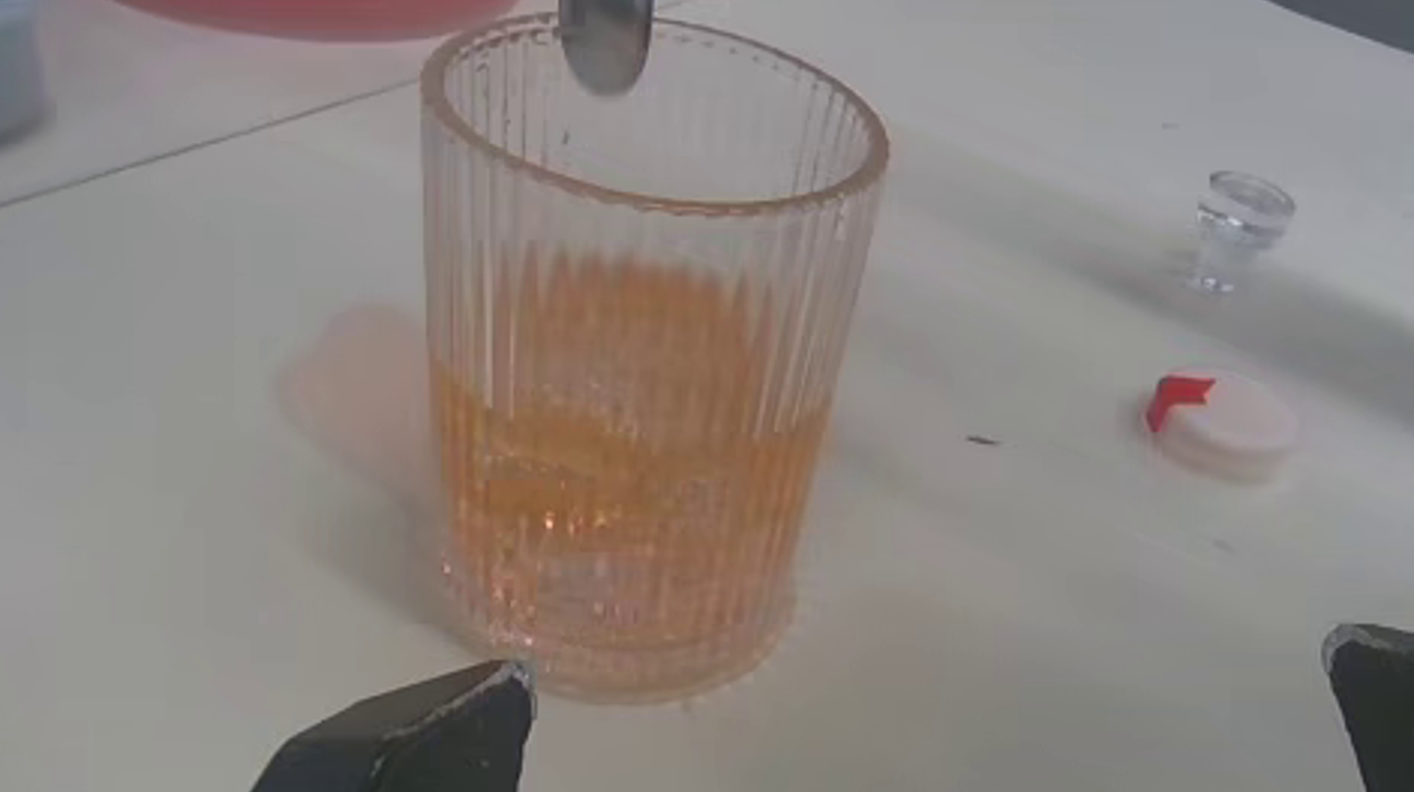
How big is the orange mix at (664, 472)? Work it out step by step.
Physical size ~ 6.2 cm
Edge pixels: (442, 472), (812, 472)
Size in pixels = 812 - 442 = 370 px
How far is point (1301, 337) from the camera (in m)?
0.365
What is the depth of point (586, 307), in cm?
16.6
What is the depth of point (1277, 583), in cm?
27.2
